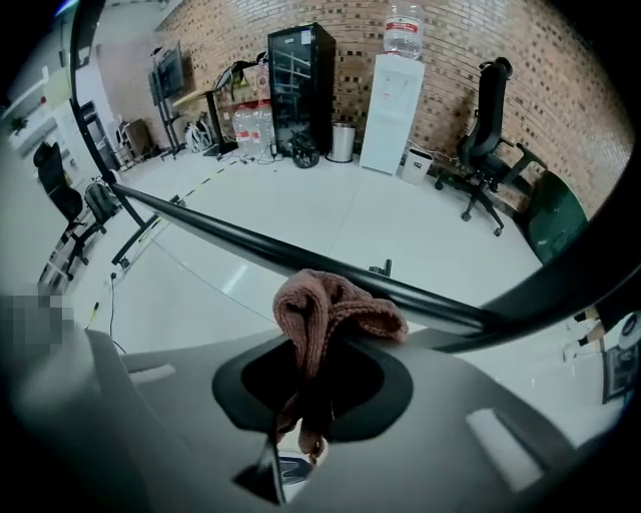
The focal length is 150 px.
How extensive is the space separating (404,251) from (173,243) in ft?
3.540

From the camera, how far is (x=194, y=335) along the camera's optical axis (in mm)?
373

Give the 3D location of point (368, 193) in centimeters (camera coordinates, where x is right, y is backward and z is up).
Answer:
(31.1, -80.9, 35.6)

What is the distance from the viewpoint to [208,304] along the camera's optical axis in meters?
0.438

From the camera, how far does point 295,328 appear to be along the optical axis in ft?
0.286

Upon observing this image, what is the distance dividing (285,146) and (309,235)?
0.982 meters

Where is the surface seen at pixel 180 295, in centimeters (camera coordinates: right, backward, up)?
(-50.0, -44.9, -14.8)

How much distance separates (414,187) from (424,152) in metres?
0.332

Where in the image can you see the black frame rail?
[221,233]

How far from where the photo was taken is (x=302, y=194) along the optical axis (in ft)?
2.600

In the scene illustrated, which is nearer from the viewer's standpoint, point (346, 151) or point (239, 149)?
point (346, 151)

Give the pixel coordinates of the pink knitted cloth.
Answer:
[336, 314]

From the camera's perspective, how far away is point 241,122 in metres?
1.014

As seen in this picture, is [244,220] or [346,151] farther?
[346,151]

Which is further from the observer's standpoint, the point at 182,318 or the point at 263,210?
the point at 263,210

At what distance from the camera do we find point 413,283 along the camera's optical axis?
485 mm

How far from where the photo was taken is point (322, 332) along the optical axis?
8.7cm

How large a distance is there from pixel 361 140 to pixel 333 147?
1.143ft

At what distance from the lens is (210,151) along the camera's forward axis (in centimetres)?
139.4
